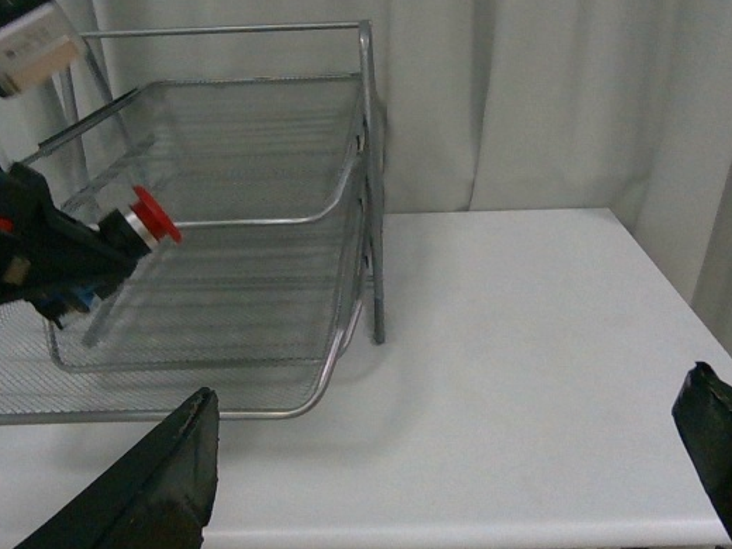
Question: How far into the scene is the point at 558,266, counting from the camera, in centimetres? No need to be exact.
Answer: 63 cm or so.

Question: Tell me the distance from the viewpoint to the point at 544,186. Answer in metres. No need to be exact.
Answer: 0.74 m.

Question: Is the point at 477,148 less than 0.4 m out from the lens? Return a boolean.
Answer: false

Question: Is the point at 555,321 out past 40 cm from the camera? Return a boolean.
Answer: true

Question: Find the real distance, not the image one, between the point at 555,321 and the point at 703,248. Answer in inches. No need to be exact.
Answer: 11 in or so.

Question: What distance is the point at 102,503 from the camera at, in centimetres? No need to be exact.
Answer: Its depth is about 7 cm.

